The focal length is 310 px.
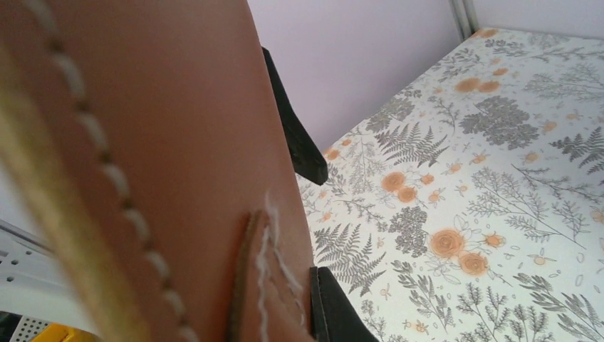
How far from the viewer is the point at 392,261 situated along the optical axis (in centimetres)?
42.3

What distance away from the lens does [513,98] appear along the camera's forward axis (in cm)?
48.4

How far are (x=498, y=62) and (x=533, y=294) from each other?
1.396 feet

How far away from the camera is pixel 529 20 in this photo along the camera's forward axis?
55.0 cm

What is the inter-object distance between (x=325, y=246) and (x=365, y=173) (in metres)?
0.16

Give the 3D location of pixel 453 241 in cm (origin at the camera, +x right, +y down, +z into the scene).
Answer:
(19.4, 8.8, 39.3)

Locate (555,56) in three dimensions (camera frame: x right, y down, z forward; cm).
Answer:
(40.9, -19.0, 49.0)

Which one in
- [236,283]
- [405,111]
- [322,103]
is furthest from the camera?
[322,103]

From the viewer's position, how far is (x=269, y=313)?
2.46 inches

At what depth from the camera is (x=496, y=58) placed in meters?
0.56

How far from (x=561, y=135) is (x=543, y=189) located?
90mm

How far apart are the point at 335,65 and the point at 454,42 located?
292 mm

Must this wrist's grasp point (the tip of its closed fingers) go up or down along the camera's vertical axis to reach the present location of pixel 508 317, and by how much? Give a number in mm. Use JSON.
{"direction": "down", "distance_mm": 114}

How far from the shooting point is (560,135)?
0.40 meters

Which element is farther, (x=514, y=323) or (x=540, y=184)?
(x=540, y=184)

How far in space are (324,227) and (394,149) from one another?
193 millimetres

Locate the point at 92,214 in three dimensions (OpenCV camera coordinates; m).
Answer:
(-0.028, 0.005, 0.040)

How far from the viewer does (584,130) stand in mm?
389

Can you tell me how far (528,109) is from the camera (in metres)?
0.46

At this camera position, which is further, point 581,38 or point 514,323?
point 581,38

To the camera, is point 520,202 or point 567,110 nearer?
point 520,202

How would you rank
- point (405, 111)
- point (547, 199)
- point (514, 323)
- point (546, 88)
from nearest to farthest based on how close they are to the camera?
point (514, 323), point (547, 199), point (546, 88), point (405, 111)

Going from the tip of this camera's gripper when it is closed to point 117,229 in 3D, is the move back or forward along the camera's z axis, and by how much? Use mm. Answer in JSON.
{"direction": "back", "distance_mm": 53}

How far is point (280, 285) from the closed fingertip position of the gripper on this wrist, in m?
0.03

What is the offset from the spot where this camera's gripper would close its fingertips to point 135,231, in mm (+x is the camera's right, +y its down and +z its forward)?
(-26, -25, -51)

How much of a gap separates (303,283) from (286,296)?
0.01m

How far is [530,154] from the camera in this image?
16.08 inches
